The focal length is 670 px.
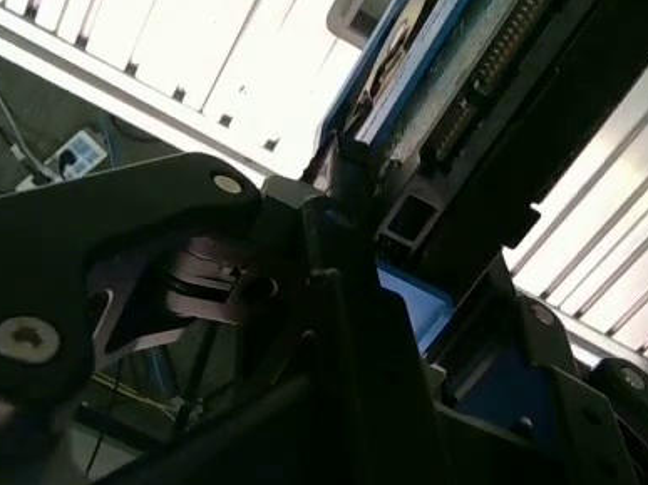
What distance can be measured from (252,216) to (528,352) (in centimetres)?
5.1

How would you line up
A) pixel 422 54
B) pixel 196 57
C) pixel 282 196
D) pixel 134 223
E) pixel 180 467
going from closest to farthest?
pixel 180 467
pixel 134 223
pixel 282 196
pixel 422 54
pixel 196 57

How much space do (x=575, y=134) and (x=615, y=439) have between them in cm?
5.2

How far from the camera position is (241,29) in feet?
1.626

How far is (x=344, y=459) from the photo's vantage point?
7.1 cm

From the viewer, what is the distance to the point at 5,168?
4.992 ft

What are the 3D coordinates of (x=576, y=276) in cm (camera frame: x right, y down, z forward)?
(22.6, 3.1, 58.1)

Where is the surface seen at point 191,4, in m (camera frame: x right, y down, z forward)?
(-0.096, -0.173, 0.489)

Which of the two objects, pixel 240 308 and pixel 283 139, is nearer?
pixel 240 308

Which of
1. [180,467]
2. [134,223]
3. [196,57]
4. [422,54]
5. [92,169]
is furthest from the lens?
[92,169]

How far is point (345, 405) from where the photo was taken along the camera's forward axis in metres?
0.076

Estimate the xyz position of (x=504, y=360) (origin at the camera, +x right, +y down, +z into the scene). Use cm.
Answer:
(3.2, 2.1, 11.6)

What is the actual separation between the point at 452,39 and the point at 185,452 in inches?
4.15

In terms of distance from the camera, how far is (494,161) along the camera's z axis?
4.66 inches

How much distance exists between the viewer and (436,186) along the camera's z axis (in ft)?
0.401

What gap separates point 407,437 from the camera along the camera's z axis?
74mm

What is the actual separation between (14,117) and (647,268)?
133.8cm

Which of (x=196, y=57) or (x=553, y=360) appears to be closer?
(x=553, y=360)

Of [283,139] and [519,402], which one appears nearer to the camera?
[519,402]

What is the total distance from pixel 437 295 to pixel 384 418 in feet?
0.182

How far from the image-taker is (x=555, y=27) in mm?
108

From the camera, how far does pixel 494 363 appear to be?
11.9 cm
